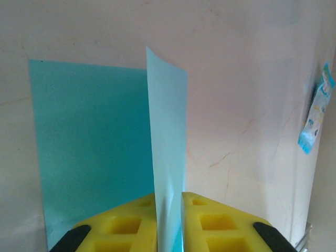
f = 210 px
The camera is separated from the small printed blue-white packet at pixel 316,118 by 406 mm.
Between the spot at pixel 307,110 and the spot at pixel 36,240, the lens is nearest to the spot at pixel 36,240.
From the lens, the spot at pixel 275,84 is about 271 mm away.
From the viewpoint of this photo, the cyan sheet at pixel 89,147 is 108 mm away.
